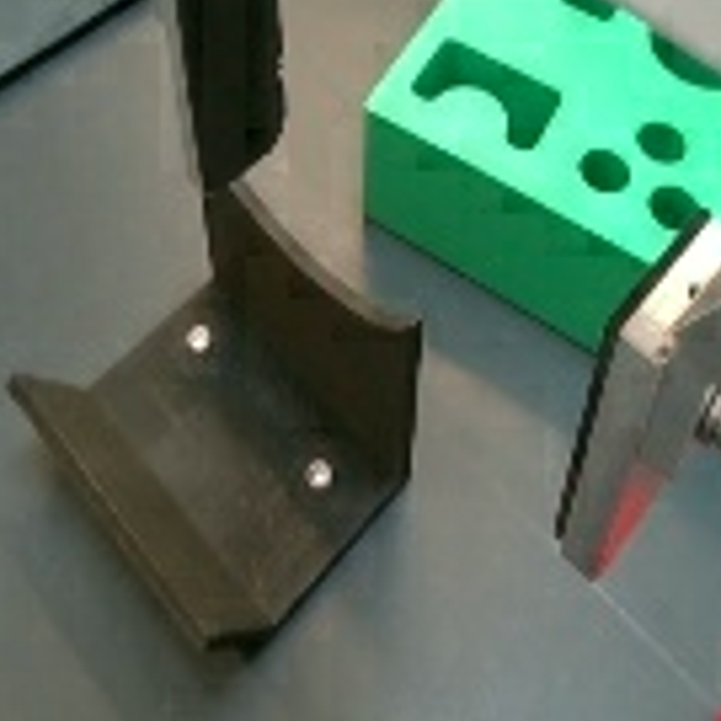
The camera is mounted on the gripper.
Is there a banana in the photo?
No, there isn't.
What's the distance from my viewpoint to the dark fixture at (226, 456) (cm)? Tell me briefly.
34.0 centimeters.
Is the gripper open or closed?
It looks open.
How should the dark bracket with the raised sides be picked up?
Grip it by one raised side.
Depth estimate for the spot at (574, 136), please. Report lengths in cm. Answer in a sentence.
The depth is 37.6 centimeters.
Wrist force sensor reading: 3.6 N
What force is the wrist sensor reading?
The wrist force sensor reads 3.6 N.
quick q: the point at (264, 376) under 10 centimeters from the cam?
no
